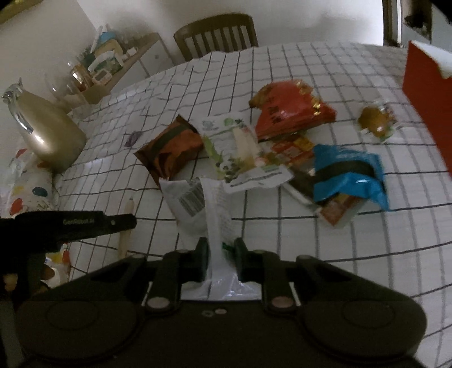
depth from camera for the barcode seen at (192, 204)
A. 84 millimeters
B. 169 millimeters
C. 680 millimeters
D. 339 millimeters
B
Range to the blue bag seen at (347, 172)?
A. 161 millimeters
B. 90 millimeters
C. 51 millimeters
A
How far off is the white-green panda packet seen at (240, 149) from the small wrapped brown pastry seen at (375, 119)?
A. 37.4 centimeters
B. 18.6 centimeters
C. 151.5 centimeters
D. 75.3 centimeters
B
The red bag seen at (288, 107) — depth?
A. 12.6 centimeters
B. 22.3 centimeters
B
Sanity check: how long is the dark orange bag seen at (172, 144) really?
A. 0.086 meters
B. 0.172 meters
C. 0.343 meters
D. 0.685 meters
A
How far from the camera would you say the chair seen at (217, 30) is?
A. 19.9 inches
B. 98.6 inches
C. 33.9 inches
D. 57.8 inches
C
